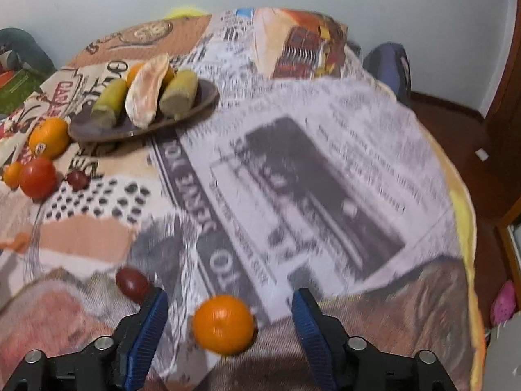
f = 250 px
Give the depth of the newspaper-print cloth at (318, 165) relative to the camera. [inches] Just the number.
8.1
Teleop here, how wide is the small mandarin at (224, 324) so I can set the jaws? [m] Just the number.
0.037
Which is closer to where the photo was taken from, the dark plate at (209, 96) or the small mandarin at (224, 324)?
small mandarin
